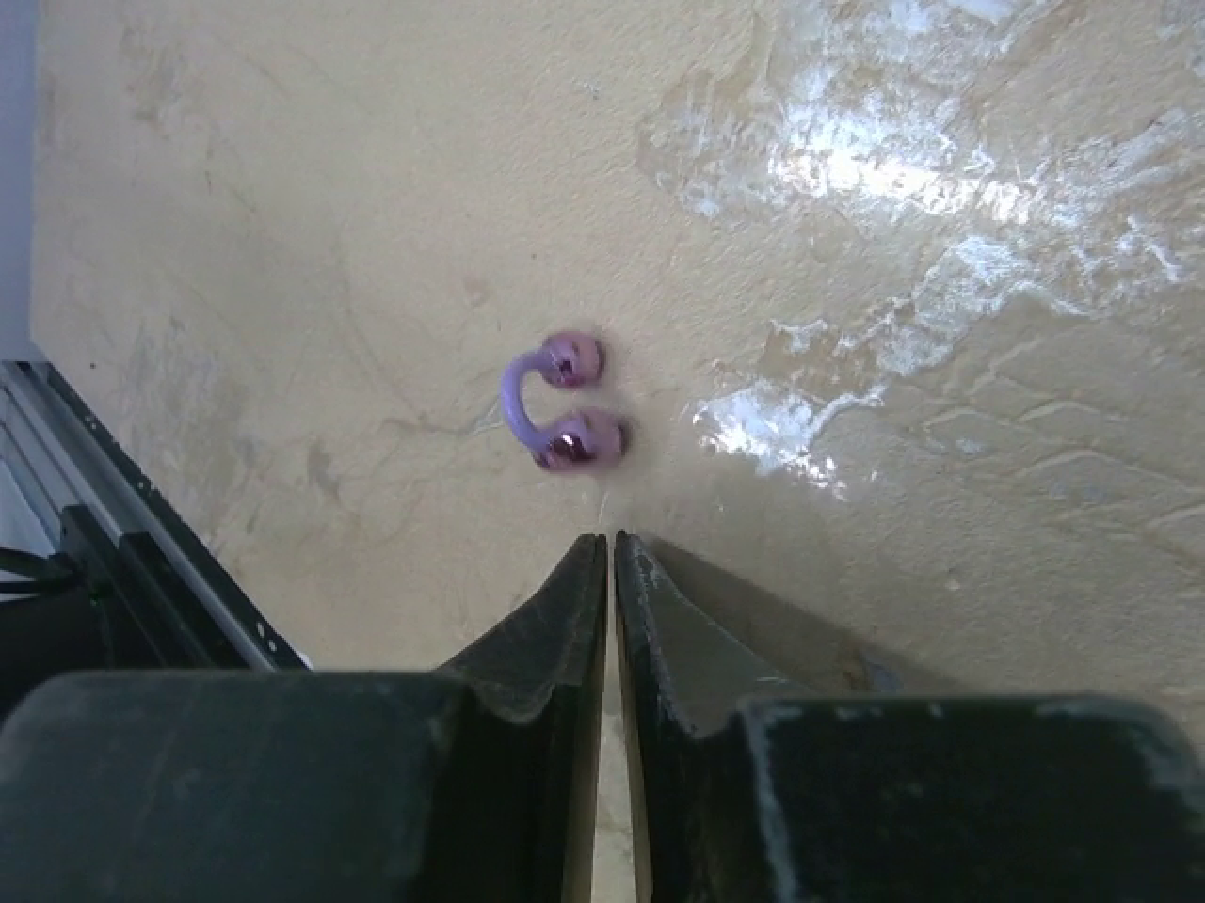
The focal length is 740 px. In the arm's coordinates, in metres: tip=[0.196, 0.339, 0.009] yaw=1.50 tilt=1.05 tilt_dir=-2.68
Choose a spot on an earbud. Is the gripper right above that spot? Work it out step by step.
Earbud: pixel (588, 441)
Where the gripper would land: (610, 551)
Error right in the picture: about -0.004 m
Error up in the picture: about 0.023 m
Picture right, in the arm's axes = (cos(yaw), sin(yaw)) = (cos(1.50), sin(1.50)) = (0.071, 0.997)
Picture up, in the arm's axes = (-sin(yaw), cos(yaw)) = (-0.997, 0.071)
Move = error right * picture right + error up * picture up = -0.004 * (0.071, 0.997) + 0.023 * (-0.997, 0.071) = (-0.023, -0.002) m
New position = tip + move = (0.196, 0.339) + (-0.023, -0.002) = (0.173, 0.337) m
Length of the move = sqrt((-0.023)^2 + (-0.002)^2) = 0.023 m
Lined up (within 0.02 m)? 0.023 >= 0.02, so no
